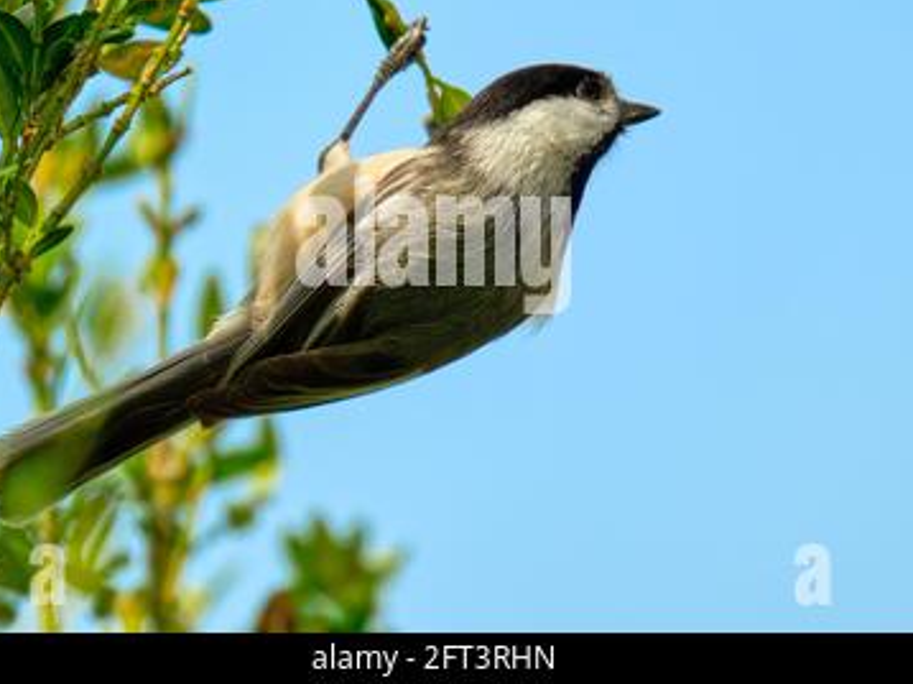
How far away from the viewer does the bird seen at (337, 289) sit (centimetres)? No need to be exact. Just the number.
41
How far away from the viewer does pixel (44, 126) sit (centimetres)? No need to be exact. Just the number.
25
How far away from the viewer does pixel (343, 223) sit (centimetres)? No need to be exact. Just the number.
42
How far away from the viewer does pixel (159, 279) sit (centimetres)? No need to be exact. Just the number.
32
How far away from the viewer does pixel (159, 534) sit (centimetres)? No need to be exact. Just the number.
30
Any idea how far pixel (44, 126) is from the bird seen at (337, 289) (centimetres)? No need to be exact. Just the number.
16
